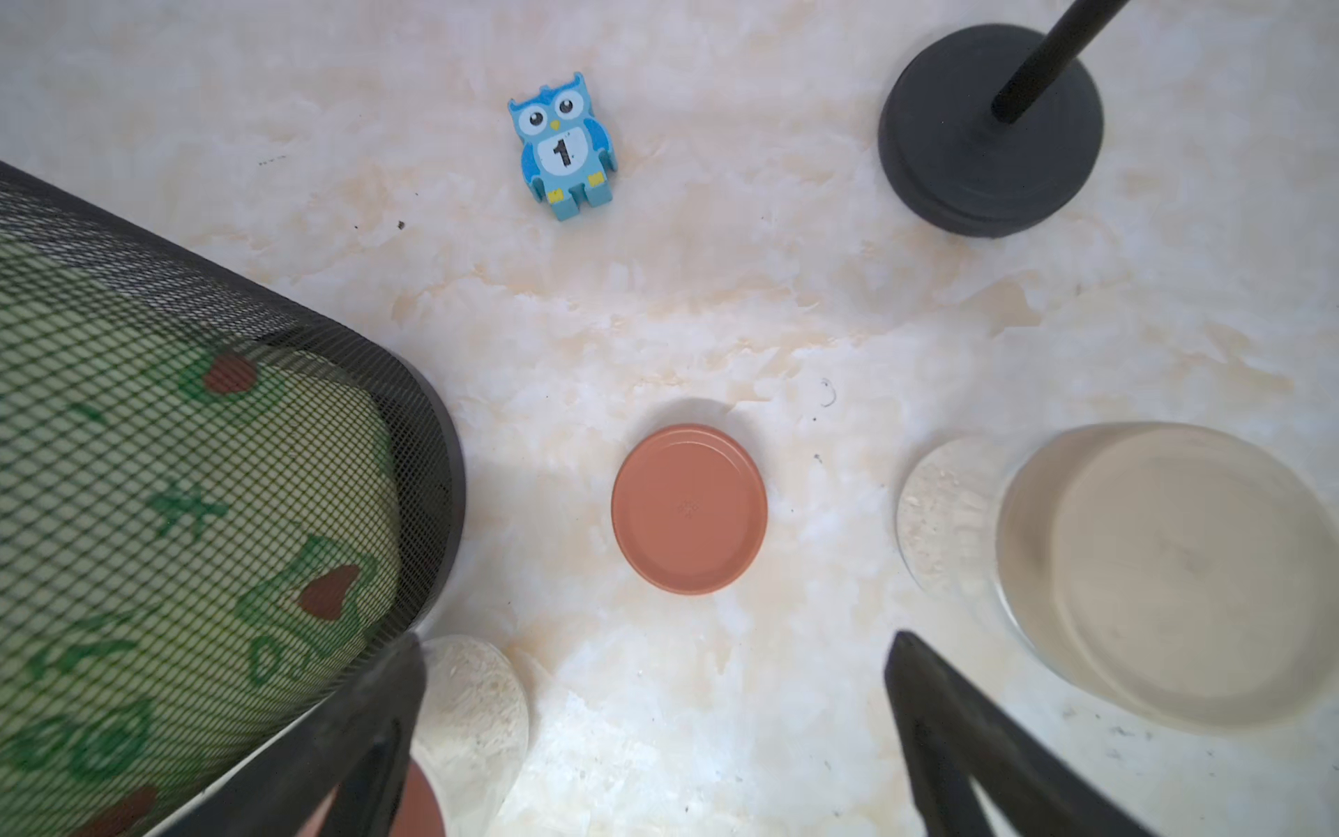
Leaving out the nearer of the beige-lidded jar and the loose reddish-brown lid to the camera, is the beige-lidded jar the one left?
No
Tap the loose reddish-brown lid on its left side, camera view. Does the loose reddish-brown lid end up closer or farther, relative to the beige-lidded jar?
Closer
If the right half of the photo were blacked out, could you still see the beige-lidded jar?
No
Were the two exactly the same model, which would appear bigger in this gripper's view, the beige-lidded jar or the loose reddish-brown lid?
The beige-lidded jar
